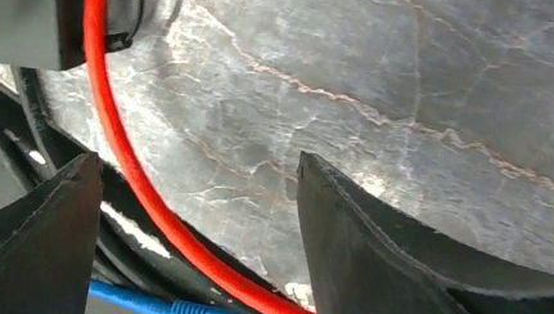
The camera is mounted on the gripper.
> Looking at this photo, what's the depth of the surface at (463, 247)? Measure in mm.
90 millimetres, roughly.
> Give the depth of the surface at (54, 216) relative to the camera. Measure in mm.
98 millimetres from the camera.
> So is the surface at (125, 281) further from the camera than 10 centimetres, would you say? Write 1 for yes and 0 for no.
1
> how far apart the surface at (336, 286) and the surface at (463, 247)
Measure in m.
About 0.028 metres.
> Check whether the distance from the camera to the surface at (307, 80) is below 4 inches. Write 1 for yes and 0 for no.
0
